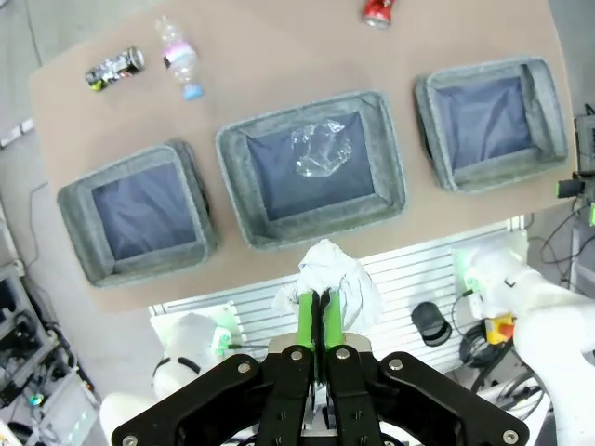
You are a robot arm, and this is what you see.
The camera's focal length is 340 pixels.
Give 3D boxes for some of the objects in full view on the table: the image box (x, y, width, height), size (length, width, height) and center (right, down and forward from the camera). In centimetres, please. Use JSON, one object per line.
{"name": "black beverage can", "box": [86, 46, 58, 46], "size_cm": [11.0, 5.1, 5.0], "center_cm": [-34.3, -28.9, 53.1]}
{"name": "clear plastic bottle", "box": [156, 16, 47, 84], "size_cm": [18.1, 5.2, 5.1], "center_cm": [-20.8, -30.1, 52.7]}
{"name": "gray fabric basket", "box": [217, 91, 189, 159], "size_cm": [28.9, 22.8, 6.4], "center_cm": [2.9, -9.1, 57.9]}

